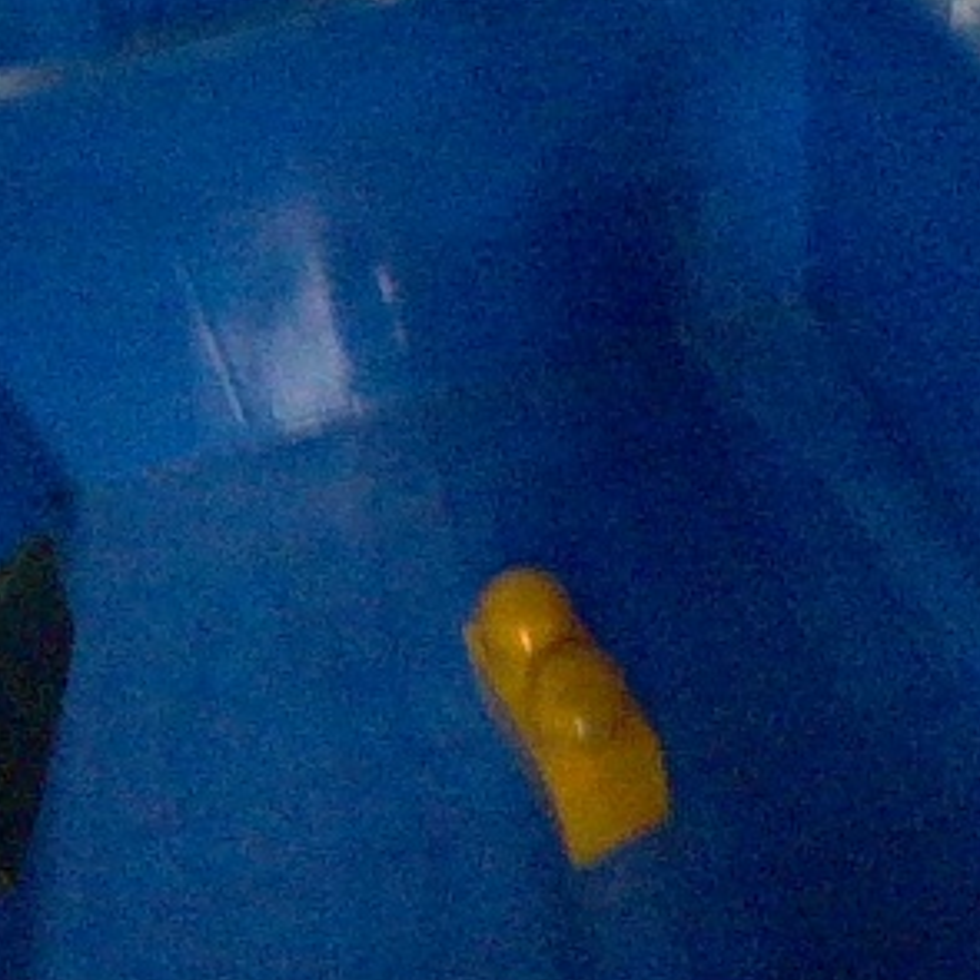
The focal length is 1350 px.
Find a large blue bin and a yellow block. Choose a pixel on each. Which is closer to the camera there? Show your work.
Large blue bin: pixel (772, 313), depth ≈ 52.4 cm
Yellow block: pixel (566, 702), depth ≈ 34.7 cm
Comparison: 34.7 < 52.4
Answer: yellow block
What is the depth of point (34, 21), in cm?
67.7
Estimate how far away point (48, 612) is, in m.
0.097
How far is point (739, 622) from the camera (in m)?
0.421
